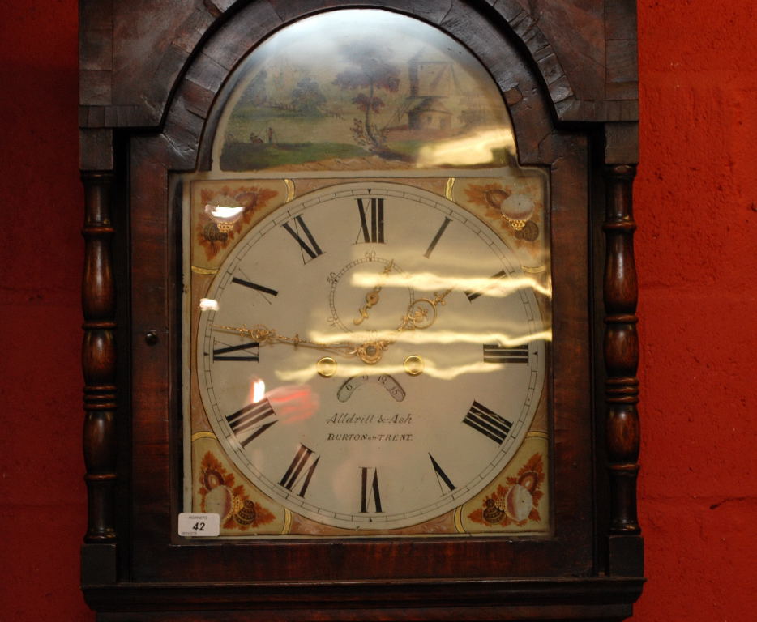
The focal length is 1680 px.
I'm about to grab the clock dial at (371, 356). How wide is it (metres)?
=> ~0.34 m.
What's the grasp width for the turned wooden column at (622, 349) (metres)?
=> ~0.03 m.
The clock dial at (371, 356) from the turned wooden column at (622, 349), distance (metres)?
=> ~0.24 m.
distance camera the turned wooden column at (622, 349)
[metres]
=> ~1.60 m.
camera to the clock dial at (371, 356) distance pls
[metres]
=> ~1.63 m.
